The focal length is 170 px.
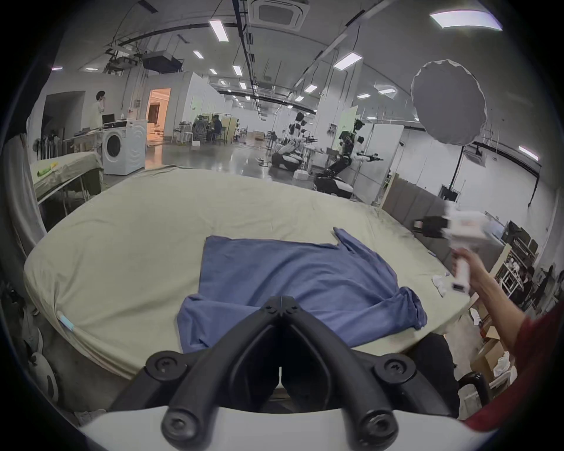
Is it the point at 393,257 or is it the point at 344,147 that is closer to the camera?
the point at 393,257

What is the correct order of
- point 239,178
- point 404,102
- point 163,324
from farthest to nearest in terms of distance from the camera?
point 404,102
point 239,178
point 163,324

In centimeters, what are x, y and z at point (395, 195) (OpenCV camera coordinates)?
(99.4, -27.5, 123.4)

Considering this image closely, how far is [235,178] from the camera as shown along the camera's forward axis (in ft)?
3.368

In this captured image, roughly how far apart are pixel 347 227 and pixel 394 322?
0.530m

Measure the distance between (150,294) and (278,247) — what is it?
1.190 ft

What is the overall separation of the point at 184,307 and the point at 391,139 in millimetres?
3556

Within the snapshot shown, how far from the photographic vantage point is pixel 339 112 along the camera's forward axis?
5.082 metres

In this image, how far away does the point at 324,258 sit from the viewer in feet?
1.682

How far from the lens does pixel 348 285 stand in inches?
16.56

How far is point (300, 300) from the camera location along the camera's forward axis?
34.5 cm

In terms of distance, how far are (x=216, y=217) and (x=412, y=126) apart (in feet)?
32.254

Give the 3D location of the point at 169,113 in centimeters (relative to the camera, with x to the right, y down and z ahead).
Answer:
(-456.4, -458.3, 469.4)

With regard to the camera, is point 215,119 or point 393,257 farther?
point 215,119

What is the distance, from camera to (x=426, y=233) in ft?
1.163

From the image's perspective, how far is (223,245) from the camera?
0.441 m

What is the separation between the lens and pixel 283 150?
4.008m

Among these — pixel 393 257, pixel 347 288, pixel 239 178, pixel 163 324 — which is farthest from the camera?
pixel 239 178

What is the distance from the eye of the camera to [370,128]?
3.006m

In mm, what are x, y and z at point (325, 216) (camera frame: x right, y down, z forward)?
(222, -52, 836)

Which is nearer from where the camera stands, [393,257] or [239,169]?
[393,257]

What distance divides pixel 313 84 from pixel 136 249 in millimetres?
8040

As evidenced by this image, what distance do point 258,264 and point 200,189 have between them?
55.7 cm
